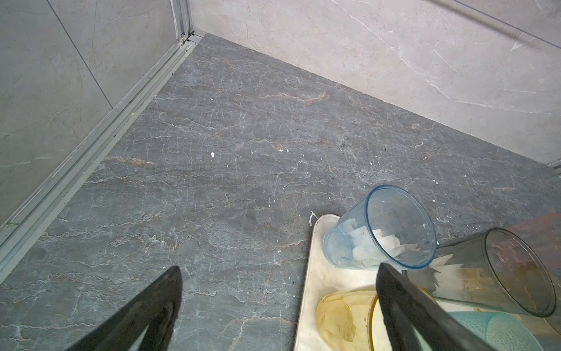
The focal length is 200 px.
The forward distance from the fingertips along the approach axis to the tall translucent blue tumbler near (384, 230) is 14 cm.
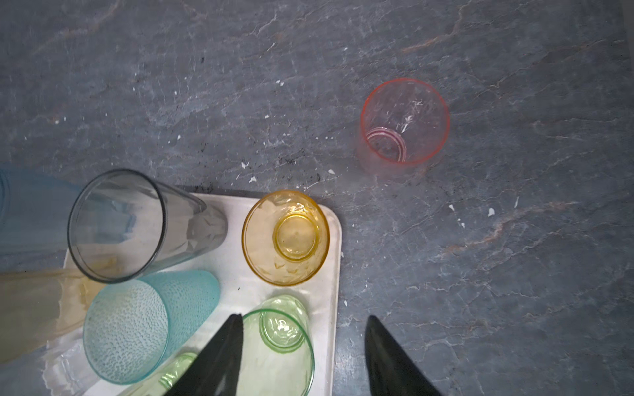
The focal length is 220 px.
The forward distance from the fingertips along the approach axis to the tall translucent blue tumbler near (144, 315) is 6 cm.
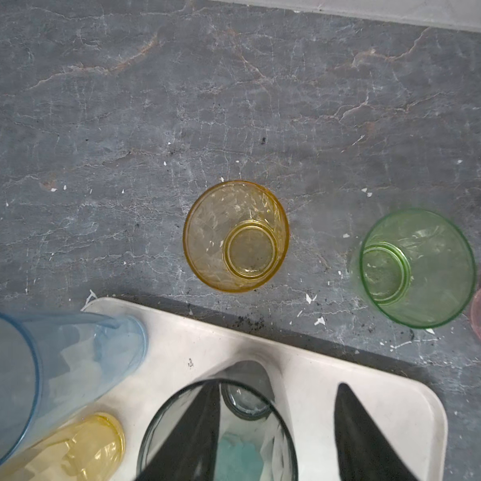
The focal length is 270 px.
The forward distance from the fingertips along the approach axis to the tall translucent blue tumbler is 4 cm.
